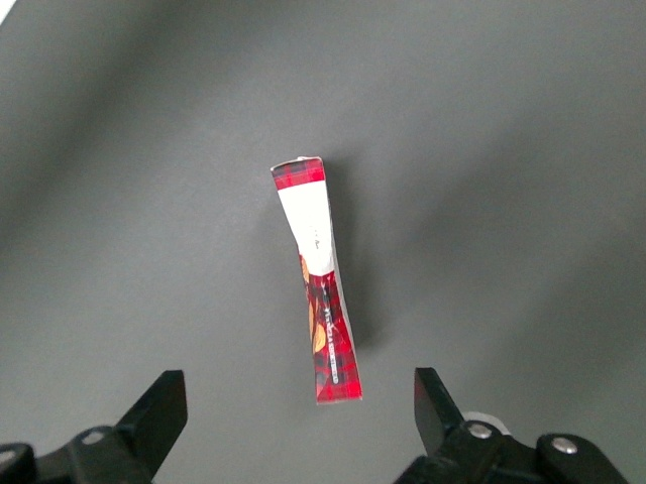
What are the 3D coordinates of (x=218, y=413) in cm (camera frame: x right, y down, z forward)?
(-12.7, 19.7, 46.0)

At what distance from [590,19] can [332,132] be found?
265 mm

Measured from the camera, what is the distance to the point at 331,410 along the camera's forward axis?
1.494ft

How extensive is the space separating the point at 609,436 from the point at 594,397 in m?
0.053

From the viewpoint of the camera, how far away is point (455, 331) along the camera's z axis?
432 mm

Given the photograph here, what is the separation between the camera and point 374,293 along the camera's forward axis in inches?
16.79

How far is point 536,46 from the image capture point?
1.231 ft

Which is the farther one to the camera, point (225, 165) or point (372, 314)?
point (372, 314)

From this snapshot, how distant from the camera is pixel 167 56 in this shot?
38.5cm

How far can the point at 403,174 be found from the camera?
40.1cm

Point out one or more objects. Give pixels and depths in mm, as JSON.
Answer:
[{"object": "box", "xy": [321, 314], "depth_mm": 319}]

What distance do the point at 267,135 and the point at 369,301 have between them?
0.676 feet

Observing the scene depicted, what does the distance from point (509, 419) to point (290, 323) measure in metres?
0.279

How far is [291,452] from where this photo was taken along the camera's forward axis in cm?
46.7

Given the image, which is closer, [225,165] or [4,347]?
[225,165]

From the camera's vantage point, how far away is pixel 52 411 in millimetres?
464

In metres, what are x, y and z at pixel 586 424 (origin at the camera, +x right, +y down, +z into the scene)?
(0.302, 0.205, 0.450)

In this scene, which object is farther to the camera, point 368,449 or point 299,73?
point 368,449
